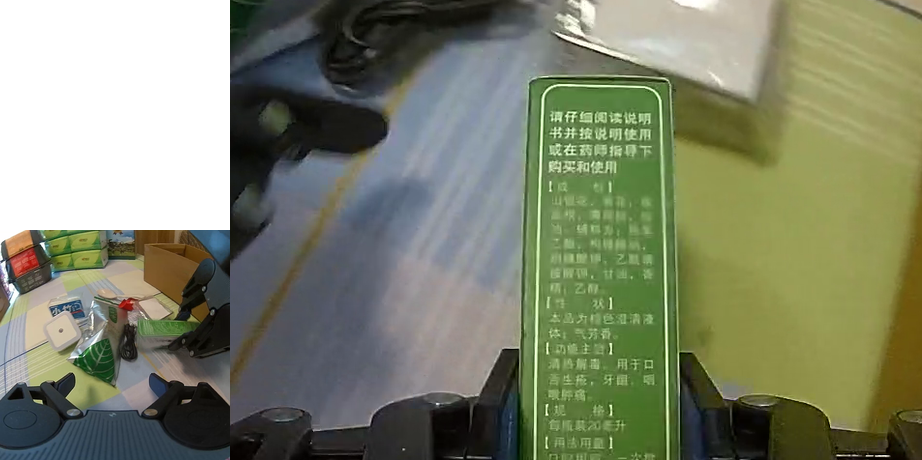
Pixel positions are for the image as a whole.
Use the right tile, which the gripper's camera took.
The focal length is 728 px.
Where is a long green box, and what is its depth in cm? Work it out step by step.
Position in the image: (597, 301)
Endpoints: (521, 323), (678, 323)
Size in the image = 678 - 521 = 157 px
Physical size ≈ 2.5 cm
Distance = focal length × physical size / size in the image = 728 × 2.5 / 157 = 11.6 cm
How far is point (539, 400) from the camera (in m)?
0.111
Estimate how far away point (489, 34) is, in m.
0.246
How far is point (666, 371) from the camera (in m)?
0.113
